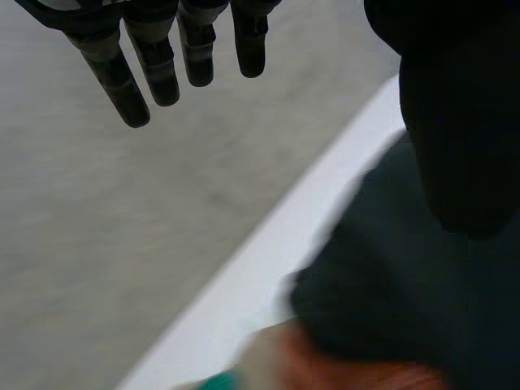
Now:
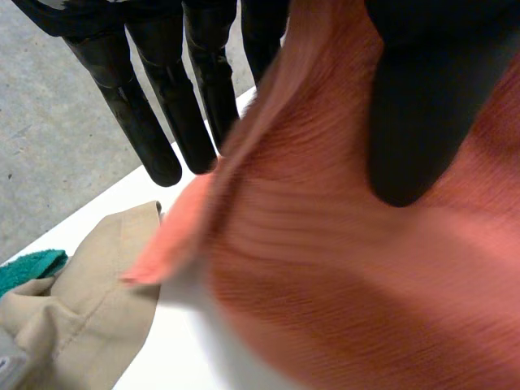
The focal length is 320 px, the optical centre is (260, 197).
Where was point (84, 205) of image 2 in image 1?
[185, 310]
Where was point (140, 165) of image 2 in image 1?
[226, 263]
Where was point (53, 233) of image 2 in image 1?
[165, 344]
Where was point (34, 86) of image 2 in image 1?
[136, 214]
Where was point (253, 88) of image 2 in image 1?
[308, 172]
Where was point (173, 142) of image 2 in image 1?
[250, 236]
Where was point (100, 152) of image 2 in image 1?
[192, 259]
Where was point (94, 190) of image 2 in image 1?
[191, 295]
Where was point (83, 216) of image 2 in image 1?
[190, 323]
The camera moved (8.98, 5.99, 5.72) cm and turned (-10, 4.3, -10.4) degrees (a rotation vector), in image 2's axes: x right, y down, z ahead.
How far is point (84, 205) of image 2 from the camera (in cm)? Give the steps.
In image 1: (185, 310)
Lens distortion: small
Corrected for the turn = (185, 310) rotated by (10, -4.3, 10.4) degrees = (149, 235)
Disparity in x = 149 - 84 = 65 px
Pixels from centre = 149 - 260 = -111 px
Depth = (focal length × move right - pixels from centre × move ahead) / disparity = (320 × 8.98 - (-111) × 5.72) / 65 = (2873.6 - (-634.92)) / 65 = 3508.52 / 65 = 54.0 cm
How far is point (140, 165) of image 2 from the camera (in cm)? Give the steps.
In image 1: (226, 263)
Lens distortion: small
Corrected for the turn = (226, 263) rotated by (10, -4.3, 10.4) degrees = (196, 198)
Disparity in x = 196 - 140 = 56 px
Pixels from centre = 196 - 260 = -64 px
Depth = (focal length × move right - pixels from centre × move ahead) / disparity = (320 × 8.98 - (-64) × 5.72) / 56 = (2873.6 - (-366.08)) / 56 = 3239.68 / 56 = 57.9 cm
